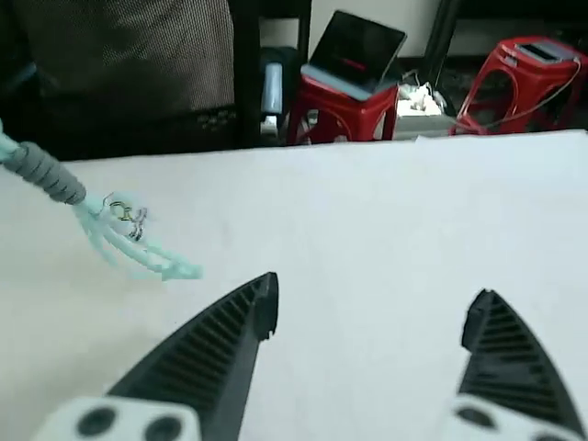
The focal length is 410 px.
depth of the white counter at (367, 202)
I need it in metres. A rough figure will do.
0.42m
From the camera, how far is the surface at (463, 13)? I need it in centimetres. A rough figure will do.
209cm
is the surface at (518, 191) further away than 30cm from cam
yes
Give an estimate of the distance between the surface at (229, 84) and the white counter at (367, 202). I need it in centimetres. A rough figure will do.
31cm
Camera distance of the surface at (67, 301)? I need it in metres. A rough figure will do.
0.32m
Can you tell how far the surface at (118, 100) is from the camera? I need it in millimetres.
533mm
